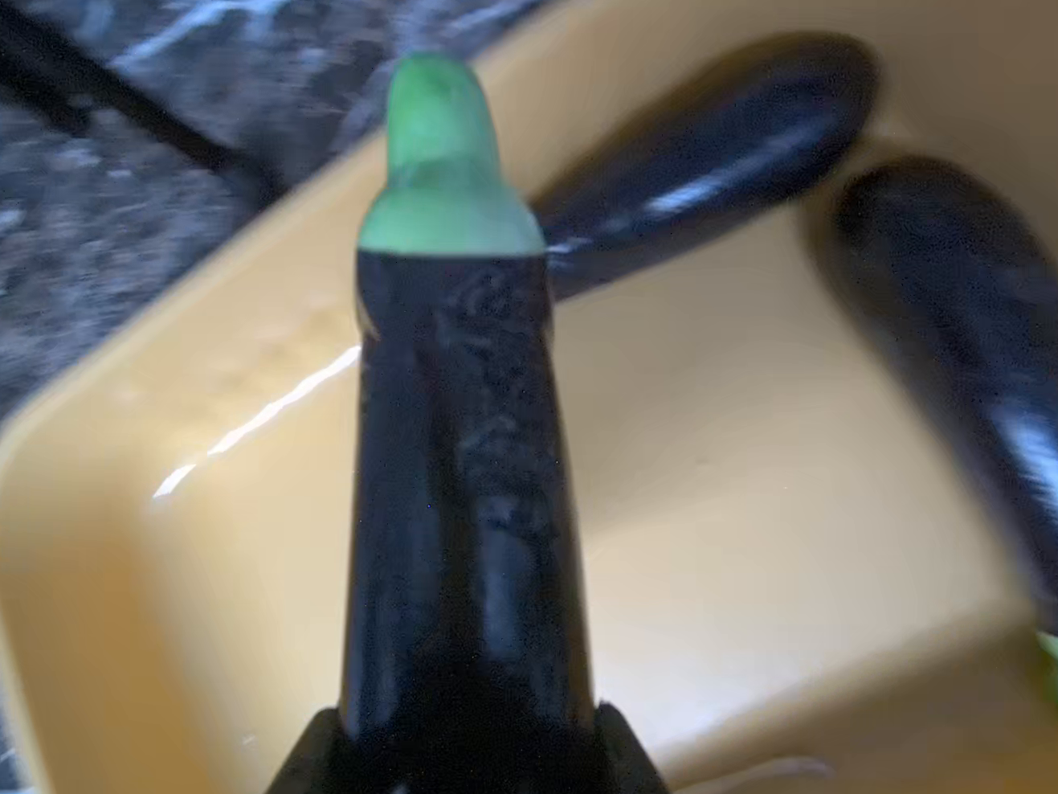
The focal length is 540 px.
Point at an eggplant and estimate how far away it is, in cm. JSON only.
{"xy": [745, 139], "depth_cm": 16.2}
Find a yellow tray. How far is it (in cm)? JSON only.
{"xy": [810, 615], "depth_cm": 18.7}
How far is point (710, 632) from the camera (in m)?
0.195
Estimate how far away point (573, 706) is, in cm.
6.7
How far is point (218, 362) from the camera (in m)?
0.204
